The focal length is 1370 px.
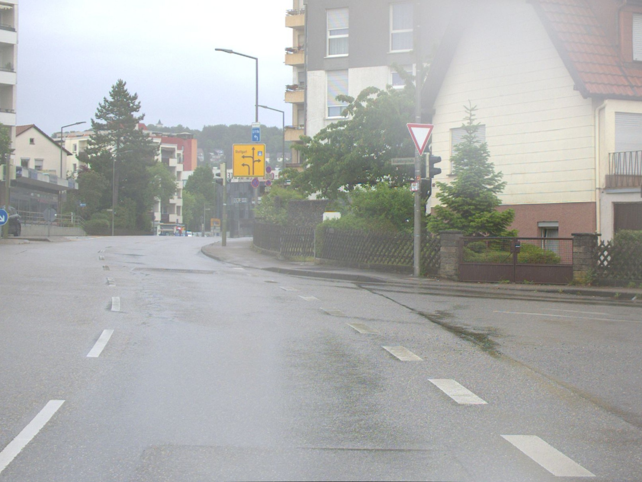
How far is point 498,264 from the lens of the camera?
30.6 m

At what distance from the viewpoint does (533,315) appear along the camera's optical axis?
803 inches

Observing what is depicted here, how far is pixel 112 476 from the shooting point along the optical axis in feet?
26.1

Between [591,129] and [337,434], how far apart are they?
972 inches

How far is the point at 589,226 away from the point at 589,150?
5.91 feet

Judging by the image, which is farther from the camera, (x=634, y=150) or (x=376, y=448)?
(x=634, y=150)

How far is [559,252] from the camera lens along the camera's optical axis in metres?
31.8

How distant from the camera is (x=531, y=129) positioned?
35230 millimetres

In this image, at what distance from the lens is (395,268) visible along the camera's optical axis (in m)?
32.8

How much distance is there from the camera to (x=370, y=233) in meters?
34.0

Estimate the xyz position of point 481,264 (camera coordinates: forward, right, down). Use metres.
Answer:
(30.76, 3.59, 0.53)

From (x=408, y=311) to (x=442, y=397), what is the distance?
31.7ft

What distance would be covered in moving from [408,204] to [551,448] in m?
27.3

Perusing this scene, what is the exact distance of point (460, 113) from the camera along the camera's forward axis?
125 feet

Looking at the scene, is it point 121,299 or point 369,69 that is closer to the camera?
point 121,299

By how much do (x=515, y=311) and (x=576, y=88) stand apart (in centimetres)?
1373

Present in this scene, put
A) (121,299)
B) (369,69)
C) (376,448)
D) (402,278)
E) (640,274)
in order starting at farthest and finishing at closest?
1. (369,69)
2. (402,278)
3. (640,274)
4. (121,299)
5. (376,448)

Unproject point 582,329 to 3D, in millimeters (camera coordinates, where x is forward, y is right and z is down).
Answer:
(18079, 3442, 1152)

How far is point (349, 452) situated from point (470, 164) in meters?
24.2

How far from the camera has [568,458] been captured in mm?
8872

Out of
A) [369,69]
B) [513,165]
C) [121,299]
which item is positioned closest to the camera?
[121,299]

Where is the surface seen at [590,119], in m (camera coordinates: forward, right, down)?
(33.10, 6.50, -2.90)

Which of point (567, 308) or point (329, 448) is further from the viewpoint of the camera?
point (567, 308)
